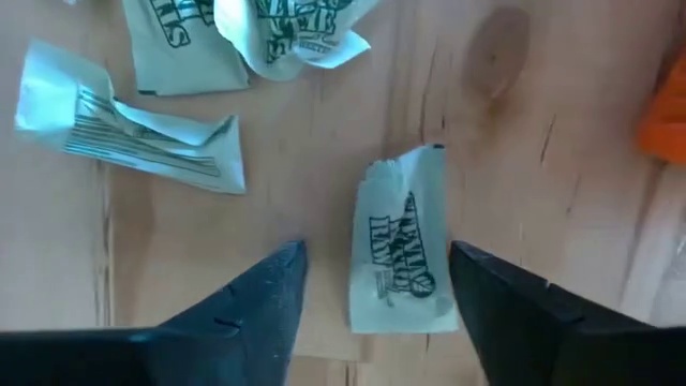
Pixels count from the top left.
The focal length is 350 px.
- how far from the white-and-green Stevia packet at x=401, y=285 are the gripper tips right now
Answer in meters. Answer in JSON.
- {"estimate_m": 0.012}
